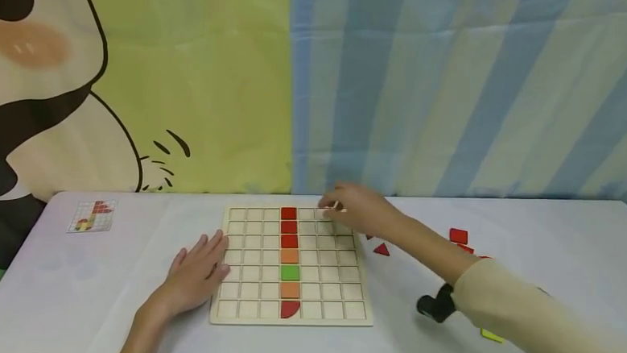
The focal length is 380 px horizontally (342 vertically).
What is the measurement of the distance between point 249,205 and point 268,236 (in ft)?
0.25

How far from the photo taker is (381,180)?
0.64 meters

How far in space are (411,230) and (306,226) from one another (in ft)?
0.65

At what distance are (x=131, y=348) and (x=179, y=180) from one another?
305mm

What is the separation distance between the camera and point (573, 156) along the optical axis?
25.82 inches

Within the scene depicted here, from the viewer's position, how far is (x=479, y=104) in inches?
21.31

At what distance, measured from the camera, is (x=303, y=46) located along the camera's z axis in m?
0.44

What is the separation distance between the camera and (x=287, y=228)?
0.61m

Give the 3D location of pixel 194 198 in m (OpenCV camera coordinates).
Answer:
(-0.211, 0.043, 0.646)

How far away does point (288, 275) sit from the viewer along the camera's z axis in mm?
547

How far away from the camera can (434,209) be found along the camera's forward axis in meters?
0.67

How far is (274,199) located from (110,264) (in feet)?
0.93

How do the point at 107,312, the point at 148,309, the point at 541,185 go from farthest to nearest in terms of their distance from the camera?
the point at 541,185 → the point at 107,312 → the point at 148,309

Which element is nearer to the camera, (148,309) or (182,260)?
(148,309)

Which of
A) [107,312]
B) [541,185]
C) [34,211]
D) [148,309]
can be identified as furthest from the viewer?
[541,185]

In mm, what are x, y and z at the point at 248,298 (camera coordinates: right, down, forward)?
(-91, 190, 522)

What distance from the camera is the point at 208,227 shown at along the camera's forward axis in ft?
1.96

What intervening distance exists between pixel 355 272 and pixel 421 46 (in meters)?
0.35

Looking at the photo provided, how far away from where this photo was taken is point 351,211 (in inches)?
19.82

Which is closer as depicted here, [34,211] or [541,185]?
[34,211]

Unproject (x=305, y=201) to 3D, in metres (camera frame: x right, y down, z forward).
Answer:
(-0.015, 0.047, 0.658)

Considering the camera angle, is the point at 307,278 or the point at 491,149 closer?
the point at 307,278

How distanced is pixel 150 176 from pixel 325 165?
298mm
